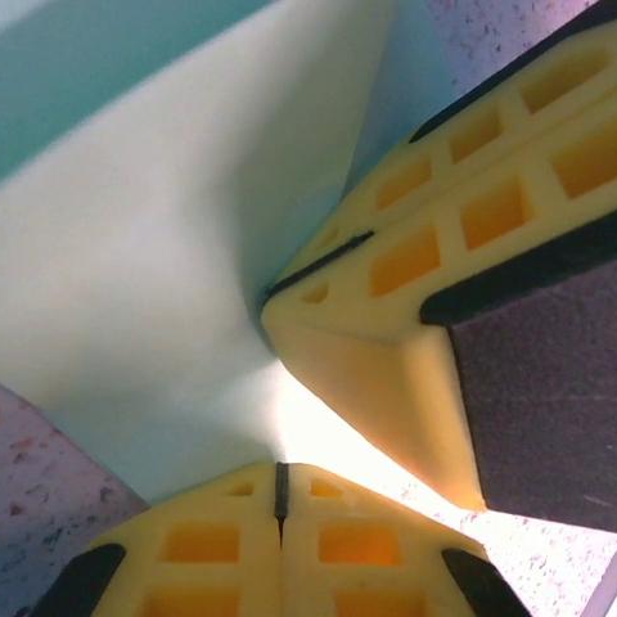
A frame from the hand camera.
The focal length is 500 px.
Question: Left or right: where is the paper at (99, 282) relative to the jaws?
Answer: Left

